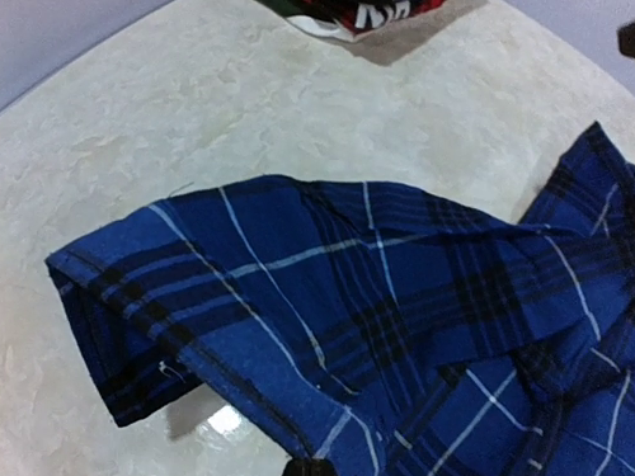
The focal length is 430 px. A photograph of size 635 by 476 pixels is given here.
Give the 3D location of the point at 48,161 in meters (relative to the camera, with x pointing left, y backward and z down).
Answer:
(0.219, -0.304, -0.064)

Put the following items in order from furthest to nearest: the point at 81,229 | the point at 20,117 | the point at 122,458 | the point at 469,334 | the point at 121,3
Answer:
1. the point at 121,3
2. the point at 20,117
3. the point at 81,229
4. the point at 469,334
5. the point at 122,458

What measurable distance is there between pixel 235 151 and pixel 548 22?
0.463m

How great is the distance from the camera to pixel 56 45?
0.350m

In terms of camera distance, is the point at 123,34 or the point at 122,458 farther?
the point at 123,34

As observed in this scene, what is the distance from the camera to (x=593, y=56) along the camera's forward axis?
1.520 ft

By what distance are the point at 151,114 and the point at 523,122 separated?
34.3 centimetres

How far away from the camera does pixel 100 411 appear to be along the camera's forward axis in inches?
8.97

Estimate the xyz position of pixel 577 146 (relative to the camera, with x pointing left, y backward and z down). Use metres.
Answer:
(-0.229, -0.331, -0.082)

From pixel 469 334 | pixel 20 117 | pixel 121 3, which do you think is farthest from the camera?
pixel 121 3

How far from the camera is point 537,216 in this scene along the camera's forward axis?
31.0 cm

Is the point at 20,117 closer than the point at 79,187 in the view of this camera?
No

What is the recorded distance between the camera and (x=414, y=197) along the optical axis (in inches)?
11.75

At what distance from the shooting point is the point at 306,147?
333 millimetres

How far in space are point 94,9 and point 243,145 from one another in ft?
0.774

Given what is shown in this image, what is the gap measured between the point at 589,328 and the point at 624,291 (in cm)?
4.1

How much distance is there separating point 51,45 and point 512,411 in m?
0.507

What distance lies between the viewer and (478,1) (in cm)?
48.1

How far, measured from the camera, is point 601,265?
9.86 inches

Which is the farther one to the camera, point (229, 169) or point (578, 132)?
point (578, 132)

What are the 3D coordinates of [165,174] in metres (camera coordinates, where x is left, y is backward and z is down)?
(0.113, -0.308, -0.048)

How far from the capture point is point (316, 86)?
365 millimetres

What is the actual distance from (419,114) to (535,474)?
29.6cm
